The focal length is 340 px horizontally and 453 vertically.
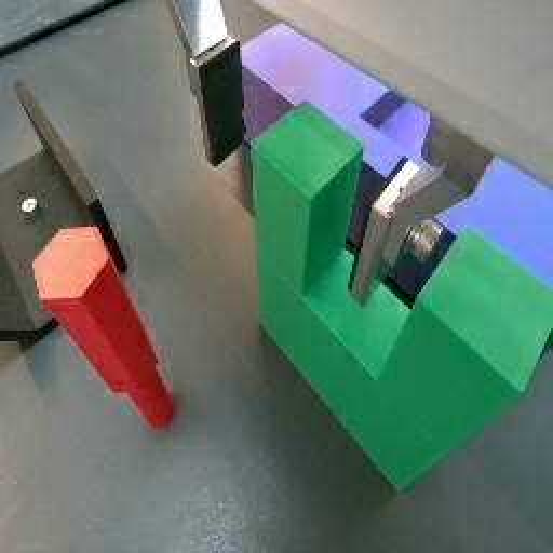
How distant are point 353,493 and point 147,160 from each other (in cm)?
22.8

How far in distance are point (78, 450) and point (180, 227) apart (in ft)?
0.39

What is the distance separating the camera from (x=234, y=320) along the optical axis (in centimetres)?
20.4

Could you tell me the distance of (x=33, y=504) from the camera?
0.16m

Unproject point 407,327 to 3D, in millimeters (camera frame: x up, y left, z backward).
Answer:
(-12, -42, -103)

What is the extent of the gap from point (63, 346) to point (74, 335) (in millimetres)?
108

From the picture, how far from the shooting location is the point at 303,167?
0.385 feet

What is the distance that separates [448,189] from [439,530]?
0.13 m

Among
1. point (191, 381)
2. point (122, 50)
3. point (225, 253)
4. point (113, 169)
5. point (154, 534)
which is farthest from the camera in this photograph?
point (122, 50)

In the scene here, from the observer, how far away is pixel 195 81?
0.15 meters

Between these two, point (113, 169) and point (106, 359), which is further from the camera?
point (113, 169)

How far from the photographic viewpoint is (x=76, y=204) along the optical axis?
0.23m

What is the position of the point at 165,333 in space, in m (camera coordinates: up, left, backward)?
(-0.026, 0.063, -0.200)

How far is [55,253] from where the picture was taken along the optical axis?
0.10 meters

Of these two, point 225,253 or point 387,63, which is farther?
point 225,253

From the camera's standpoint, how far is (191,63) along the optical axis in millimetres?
145

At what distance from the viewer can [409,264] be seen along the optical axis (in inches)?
7.67

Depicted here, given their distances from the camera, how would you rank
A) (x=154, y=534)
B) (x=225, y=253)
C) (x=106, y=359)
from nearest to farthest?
(x=106, y=359)
(x=154, y=534)
(x=225, y=253)

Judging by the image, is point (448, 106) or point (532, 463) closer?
point (448, 106)

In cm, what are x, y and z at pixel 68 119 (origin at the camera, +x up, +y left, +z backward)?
(10.2, 17.6, -29.1)

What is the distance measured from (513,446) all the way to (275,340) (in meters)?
0.13

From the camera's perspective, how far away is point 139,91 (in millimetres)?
309

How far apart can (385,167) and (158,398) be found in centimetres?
14.8
